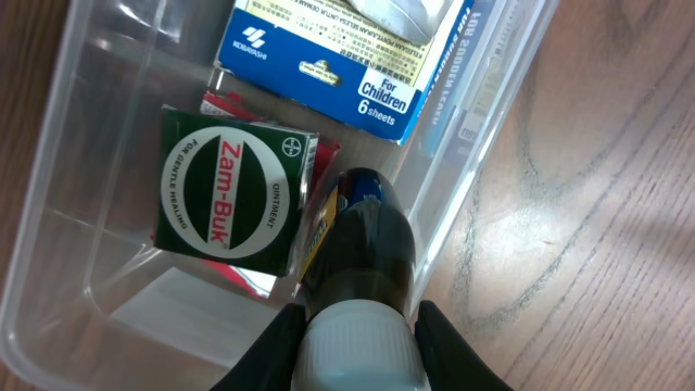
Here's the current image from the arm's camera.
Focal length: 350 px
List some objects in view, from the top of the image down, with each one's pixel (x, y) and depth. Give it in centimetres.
- blue and yellow box: [326, 57]; 16.7 cm
- green Zam-Buk ointment box: [231, 192]; 14.4 cm
- clear plastic container: [88, 302]; 22.7 cm
- white plastic object: [358, 344]; 7.0 cm

